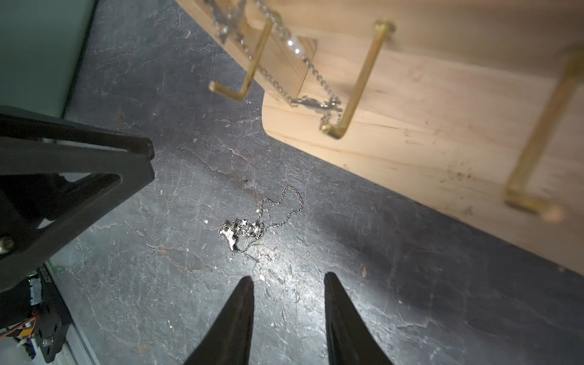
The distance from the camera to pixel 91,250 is 0.275 m.
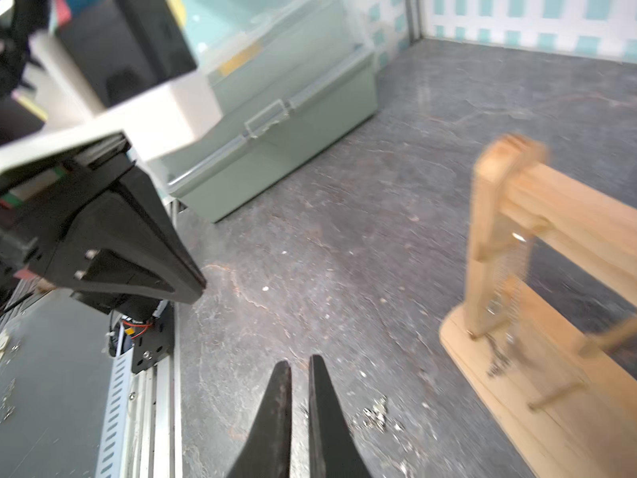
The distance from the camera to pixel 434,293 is 0.299 m.
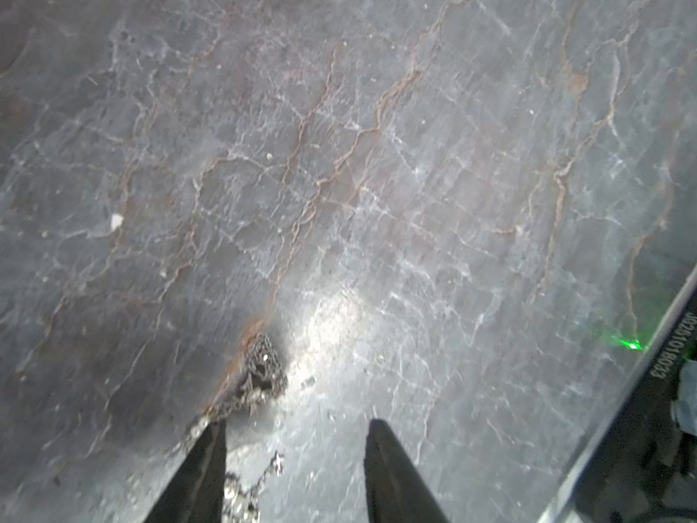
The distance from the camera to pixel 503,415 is 0.179 m.
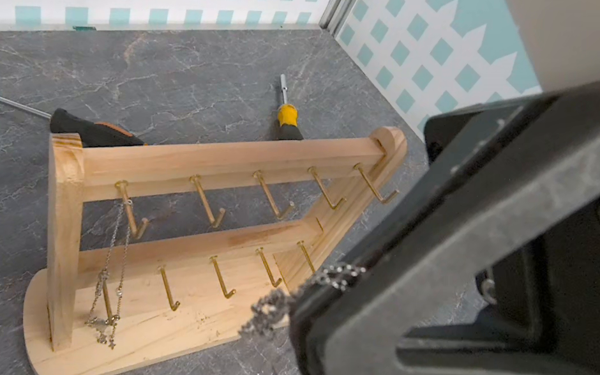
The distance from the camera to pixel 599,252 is 0.095 m.
